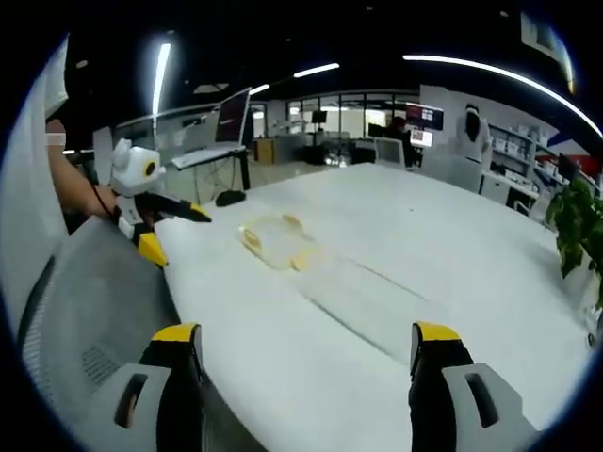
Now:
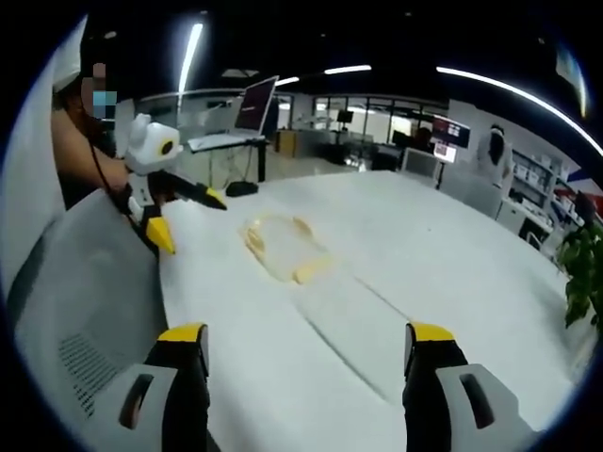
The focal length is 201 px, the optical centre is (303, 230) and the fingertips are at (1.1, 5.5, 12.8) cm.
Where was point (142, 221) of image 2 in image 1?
[134, 238]
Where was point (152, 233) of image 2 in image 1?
[144, 247]
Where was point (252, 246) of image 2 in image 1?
[250, 244]
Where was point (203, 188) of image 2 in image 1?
[187, 205]
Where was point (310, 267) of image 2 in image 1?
[305, 256]
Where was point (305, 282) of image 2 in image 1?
[302, 269]
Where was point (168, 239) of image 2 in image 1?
[160, 252]
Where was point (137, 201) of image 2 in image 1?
[127, 220]
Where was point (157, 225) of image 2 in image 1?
[149, 240]
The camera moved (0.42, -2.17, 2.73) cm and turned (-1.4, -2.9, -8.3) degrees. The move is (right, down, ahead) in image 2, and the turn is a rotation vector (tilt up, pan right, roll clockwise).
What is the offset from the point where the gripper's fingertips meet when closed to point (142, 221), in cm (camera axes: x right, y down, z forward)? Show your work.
In image 1: (134, 238)
Lens distortion: too large to triangulate
Estimated depth ≈ 19.6 cm
Right of the camera ≈ -20.6 cm
Down from the camera ≈ -1.1 cm
From the fingertips = (right, down, depth) − fingertips = (-20.6, -1.1, 19.6) − (1.1, 5.5, 12.8) = (-21.7, -6.6, 6.8) cm
Between the fingers? no
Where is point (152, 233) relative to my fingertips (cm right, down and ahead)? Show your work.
In image 1: (144, 247)
Lens distortion: too large to triangulate
Estimated depth ≈ 19.6 cm
Right of the camera ≈ -18.6 cm
Down from the camera ≈ 0.3 cm
From the fingertips = (right, down, depth) − fingertips = (-18.6, 0.3, 19.6) − (1.1, 5.5, 12.8) = (-19.7, -5.2, 6.8) cm
Between the fingers? no
